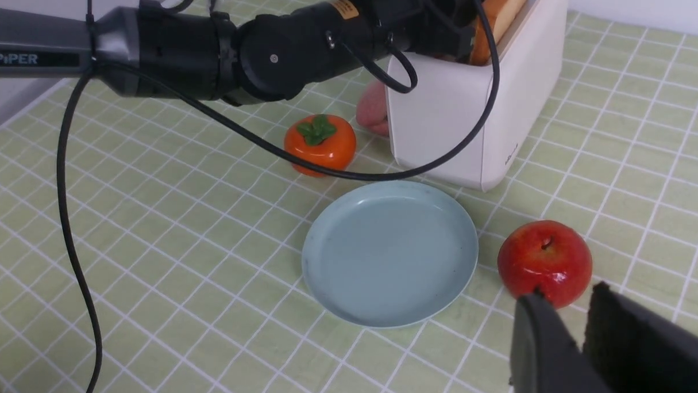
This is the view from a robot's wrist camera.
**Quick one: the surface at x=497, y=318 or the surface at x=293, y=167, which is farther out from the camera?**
The surface at x=293, y=167

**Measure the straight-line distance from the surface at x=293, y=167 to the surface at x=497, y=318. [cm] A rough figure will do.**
32 centimetres

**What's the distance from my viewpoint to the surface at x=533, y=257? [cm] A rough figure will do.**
45 centimetres

